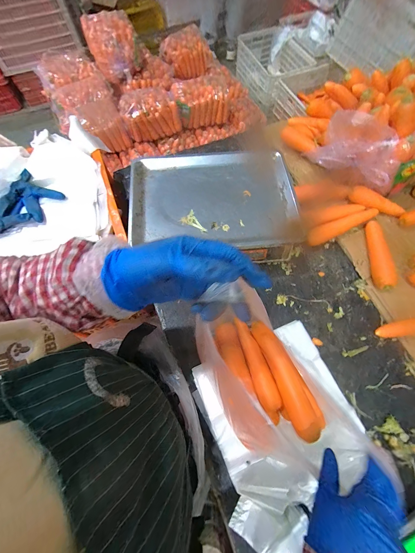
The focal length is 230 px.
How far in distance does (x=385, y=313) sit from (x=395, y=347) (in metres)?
0.066

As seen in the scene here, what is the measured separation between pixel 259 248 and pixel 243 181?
15.4 centimetres

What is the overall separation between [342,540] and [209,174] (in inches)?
21.92

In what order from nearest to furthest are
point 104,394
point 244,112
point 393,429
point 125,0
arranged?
point 104,394 → point 393,429 → point 244,112 → point 125,0

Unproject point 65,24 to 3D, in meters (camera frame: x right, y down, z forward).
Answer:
(-0.909, -1.608, 1.439)

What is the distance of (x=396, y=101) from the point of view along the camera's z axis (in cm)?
43.8

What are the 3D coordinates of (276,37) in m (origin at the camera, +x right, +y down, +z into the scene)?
(0.462, -1.602, 1.509)

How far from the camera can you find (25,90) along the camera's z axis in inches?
65.56

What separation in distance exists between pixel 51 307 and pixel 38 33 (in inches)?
86.99

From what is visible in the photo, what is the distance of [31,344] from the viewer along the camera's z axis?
0.612 feet

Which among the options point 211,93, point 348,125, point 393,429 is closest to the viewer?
point 393,429

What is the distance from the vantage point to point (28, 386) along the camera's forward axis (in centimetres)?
16.6

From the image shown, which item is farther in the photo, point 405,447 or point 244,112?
point 244,112

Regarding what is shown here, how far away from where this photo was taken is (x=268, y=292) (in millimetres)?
487

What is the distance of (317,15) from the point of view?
1365 mm

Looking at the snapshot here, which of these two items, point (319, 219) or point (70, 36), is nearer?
point (319, 219)

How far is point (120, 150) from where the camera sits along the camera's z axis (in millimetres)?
1371

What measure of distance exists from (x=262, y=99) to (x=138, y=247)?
2209 millimetres

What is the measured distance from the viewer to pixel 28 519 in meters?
0.121

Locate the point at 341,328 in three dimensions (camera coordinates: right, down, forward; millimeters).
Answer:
(270, 105, 455)

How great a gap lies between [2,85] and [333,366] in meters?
2.654

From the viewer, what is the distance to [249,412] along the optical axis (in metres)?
0.381

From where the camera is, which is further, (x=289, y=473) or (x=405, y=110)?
(x=405, y=110)
